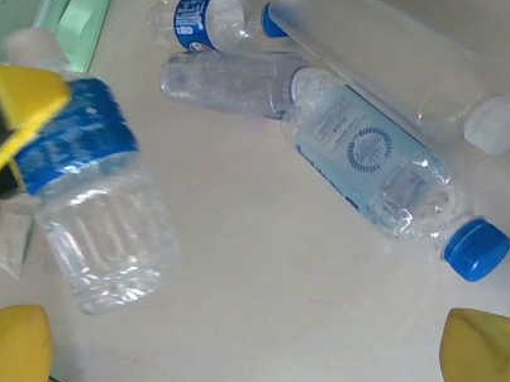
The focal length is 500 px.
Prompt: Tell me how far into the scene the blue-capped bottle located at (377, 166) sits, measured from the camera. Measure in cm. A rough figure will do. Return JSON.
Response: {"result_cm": 29}

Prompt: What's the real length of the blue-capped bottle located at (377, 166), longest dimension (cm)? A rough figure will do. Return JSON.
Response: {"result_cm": 18}

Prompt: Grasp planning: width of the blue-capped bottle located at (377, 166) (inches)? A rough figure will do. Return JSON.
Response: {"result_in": 2}

